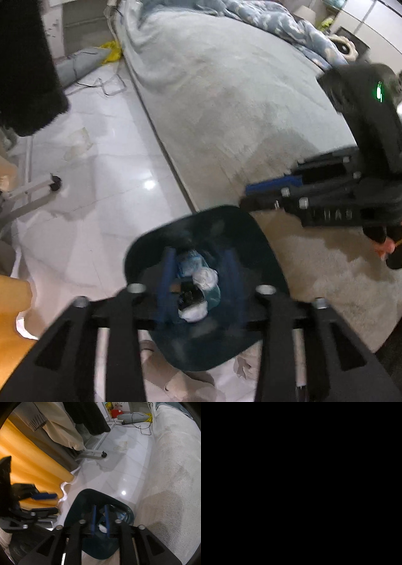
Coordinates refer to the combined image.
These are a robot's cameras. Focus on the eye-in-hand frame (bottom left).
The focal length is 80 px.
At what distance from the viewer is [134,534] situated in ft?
0.212

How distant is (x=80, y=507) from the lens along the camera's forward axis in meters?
0.309

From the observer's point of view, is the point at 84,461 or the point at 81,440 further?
the point at 84,461

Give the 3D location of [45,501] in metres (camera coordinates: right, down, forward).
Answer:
(-0.467, 0.129, 0.522)

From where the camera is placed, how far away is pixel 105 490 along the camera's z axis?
0.554 metres

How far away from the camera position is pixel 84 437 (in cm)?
73.0

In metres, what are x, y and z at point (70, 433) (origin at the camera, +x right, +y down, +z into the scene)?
(-0.156, -0.277, 0.312)

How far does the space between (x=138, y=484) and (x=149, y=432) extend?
2.281 ft

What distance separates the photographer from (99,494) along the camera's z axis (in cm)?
25.8

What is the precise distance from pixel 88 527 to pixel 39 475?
0.603 meters

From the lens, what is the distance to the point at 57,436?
0.319 meters

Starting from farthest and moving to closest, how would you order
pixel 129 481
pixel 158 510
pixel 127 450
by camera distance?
pixel 127 450, pixel 129 481, pixel 158 510

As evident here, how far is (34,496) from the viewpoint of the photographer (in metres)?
0.110

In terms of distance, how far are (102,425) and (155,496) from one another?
0.400 metres

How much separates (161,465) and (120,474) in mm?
415

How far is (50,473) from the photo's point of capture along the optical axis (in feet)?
1.743

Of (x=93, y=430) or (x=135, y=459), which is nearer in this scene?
(x=93, y=430)
